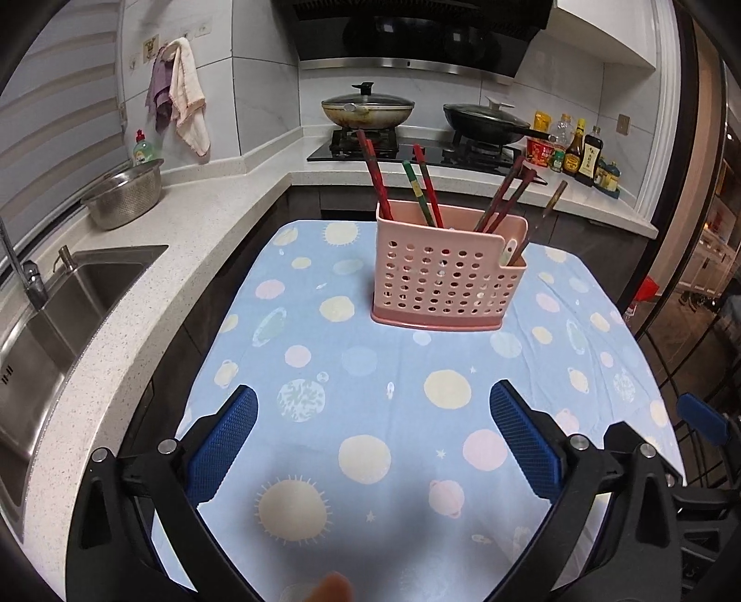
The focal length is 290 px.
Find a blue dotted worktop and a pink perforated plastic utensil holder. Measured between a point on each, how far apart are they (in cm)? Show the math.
Blue dotted worktop: pixel (361, 371), depth ≈ 31.5 cm
Pink perforated plastic utensil holder: pixel (447, 283), depth ≈ 31.8 cm
Gap across the image ≈ 14.0 cm
Depth gap = 31.8 - 31.5 = 0.3 cm
Straight-line distance = √(gap across the image² + depth gap²) = √(14.0² + 0.3²) = 14.0 cm
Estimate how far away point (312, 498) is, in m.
0.21
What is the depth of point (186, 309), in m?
0.34
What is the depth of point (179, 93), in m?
0.47
